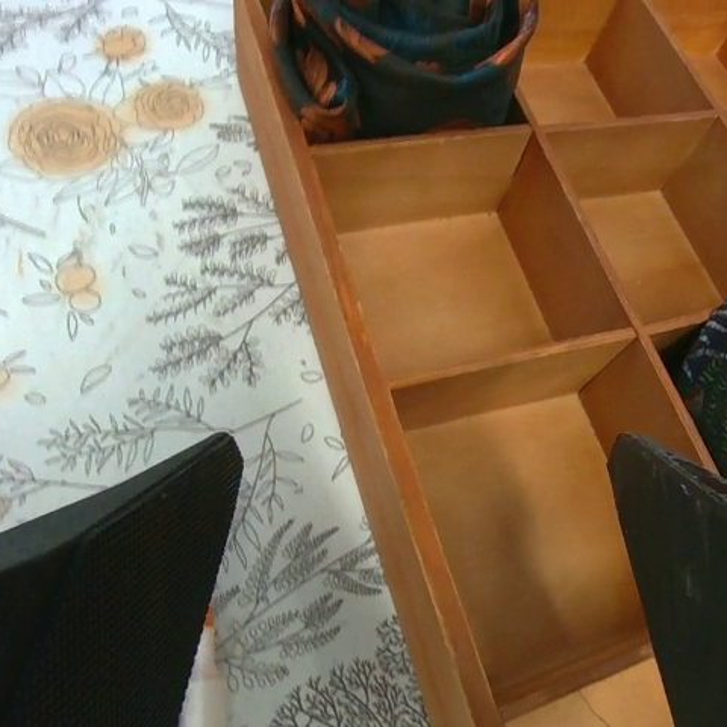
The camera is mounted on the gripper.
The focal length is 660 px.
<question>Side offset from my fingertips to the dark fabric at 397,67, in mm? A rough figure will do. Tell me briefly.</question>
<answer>Approximately 9 millimeters to the left.</answer>
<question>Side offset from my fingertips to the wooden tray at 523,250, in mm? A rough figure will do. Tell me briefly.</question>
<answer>Approximately 37 millimeters to the right.</answer>
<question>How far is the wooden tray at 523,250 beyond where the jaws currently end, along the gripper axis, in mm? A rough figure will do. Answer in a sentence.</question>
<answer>It's 117 millimeters.</answer>
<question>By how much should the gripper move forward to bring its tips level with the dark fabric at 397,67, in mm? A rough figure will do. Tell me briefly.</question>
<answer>113 millimeters more.</answer>
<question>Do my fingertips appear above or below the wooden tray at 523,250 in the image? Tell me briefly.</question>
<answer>In the image, the fingertips are below the wooden tray at 523,250.</answer>
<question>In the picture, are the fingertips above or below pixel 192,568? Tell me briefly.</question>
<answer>In the picture, the fingertips are above pixel 192,568.</answer>
